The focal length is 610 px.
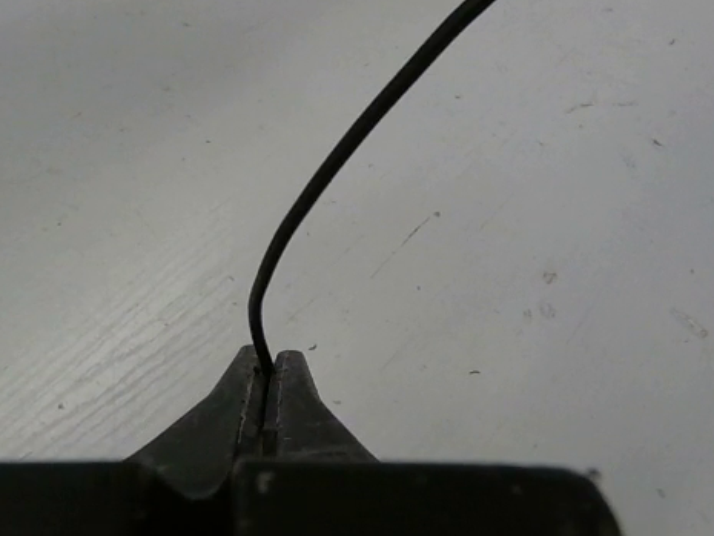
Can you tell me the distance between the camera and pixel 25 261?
204 mm

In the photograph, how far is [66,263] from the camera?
0.207 metres

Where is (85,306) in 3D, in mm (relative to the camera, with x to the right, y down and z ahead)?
(-93, 13, 198)

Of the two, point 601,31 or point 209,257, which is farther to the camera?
point 601,31

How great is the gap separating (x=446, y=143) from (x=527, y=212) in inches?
1.84

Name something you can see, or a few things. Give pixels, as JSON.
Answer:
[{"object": "cable", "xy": [384, 106]}]

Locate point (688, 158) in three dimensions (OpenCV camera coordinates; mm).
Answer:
(145, -48, 282)

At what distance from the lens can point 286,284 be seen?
0.214m

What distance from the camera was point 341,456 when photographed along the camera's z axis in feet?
0.267

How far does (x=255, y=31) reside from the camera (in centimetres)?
29.7

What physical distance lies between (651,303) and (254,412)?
18.3 cm

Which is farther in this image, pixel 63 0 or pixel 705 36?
pixel 705 36

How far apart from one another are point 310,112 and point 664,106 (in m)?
0.168

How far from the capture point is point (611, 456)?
19.5cm

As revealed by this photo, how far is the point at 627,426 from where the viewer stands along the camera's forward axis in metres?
0.202

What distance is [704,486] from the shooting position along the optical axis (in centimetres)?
19.4

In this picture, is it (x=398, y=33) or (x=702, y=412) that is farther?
(x=398, y=33)

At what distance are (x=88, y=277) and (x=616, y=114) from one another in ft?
0.799
